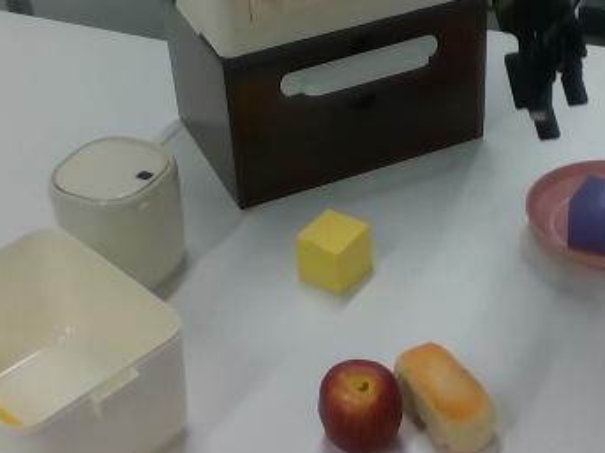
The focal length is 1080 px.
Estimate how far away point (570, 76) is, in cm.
117.3
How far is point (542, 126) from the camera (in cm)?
110.3
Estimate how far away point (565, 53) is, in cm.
115.5
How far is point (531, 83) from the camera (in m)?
1.072
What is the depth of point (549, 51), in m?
1.101
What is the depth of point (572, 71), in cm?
117.0
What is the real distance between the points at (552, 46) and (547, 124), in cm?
8.0
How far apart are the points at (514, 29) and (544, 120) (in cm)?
9.9
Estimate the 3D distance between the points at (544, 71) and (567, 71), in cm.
7.7
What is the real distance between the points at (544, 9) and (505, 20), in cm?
4.2
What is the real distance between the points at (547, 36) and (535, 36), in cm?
2.7
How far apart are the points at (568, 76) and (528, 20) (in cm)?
12.2
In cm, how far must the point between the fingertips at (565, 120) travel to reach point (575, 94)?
4.5
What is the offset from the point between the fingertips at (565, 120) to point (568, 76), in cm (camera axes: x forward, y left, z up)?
2.4, -1.0, 4.9
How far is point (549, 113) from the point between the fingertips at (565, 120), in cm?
5.8
